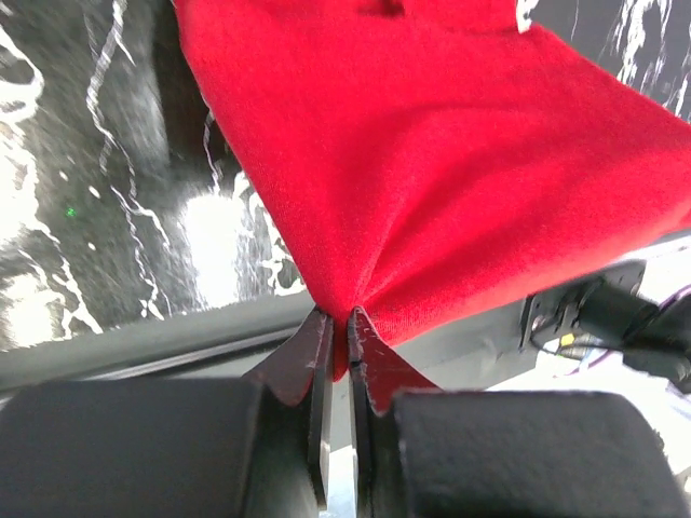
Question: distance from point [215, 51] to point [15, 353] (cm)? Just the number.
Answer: 19.3

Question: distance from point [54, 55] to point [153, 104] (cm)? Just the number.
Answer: 4.5

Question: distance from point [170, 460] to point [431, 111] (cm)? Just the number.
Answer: 21.8

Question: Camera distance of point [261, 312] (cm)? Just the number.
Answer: 28.9

